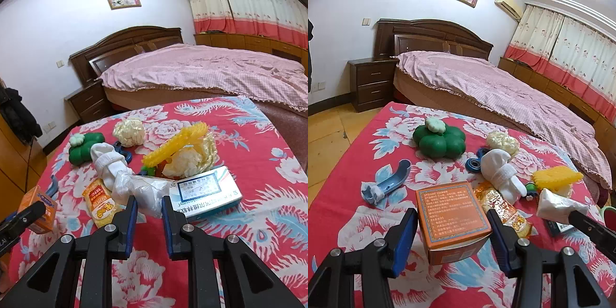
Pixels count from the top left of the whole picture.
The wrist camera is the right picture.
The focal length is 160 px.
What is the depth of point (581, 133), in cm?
93.3
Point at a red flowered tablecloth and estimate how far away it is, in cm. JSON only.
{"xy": [352, 220], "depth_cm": 15.4}
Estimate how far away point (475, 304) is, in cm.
12.1
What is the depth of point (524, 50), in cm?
234.6
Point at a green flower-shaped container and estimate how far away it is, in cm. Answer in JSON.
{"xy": [439, 141], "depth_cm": 25.1}
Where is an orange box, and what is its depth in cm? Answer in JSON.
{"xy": [452, 215], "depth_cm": 10.5}
